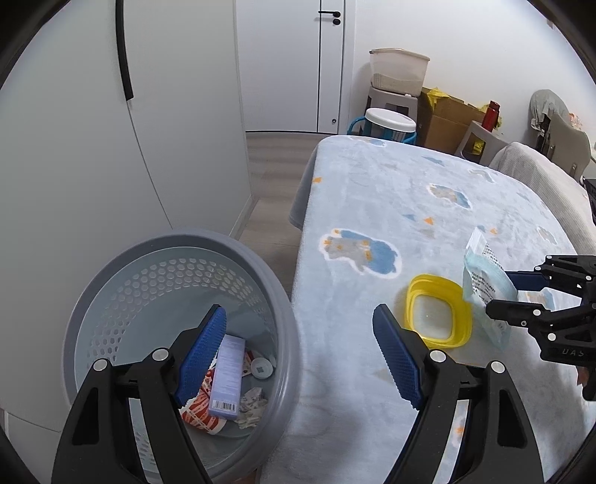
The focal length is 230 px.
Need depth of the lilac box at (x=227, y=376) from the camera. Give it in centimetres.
Estimated at 30.5 centimetres.
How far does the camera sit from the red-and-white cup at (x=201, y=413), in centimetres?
It's roughly 25.7 centimetres from the lens.
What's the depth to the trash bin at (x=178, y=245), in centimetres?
23.9 centimetres or so.
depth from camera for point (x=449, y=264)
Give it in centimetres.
About 22.5 centimetres.
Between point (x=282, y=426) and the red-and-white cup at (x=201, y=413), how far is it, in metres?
It's about 0.227 metres.
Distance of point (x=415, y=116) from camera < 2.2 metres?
Yes.
